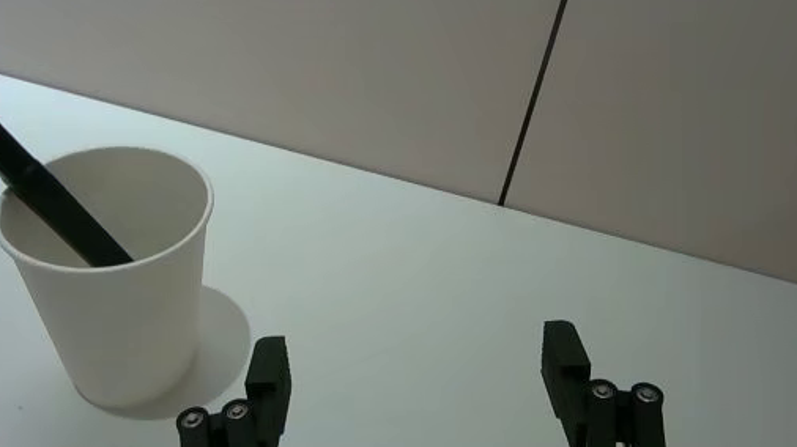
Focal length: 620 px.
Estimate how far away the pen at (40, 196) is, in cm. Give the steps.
Physical span ≈ 1.7 cm
Endpoints: (29, 208), (58, 179)
Span in pixels = √((58 - 29)² + (208 - 179)²) = 41 px
Distance = focal length · physical span / span in pixels = 620 · 1.7 / 41 = 25.7 cm
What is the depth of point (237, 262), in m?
0.416
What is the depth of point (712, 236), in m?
0.474
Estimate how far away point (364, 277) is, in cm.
42.1
